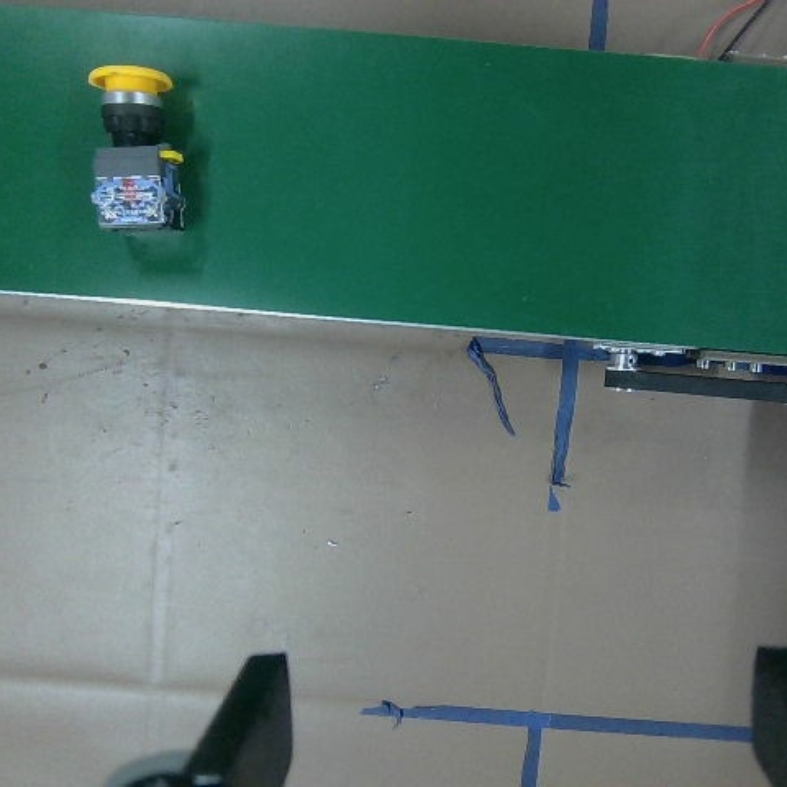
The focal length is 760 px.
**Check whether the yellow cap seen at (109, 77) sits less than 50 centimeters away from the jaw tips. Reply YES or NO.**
YES

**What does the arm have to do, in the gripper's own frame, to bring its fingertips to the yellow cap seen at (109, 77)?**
left by 19.0 centimeters; up by 19.1 centimeters; forward by 24.6 centimeters

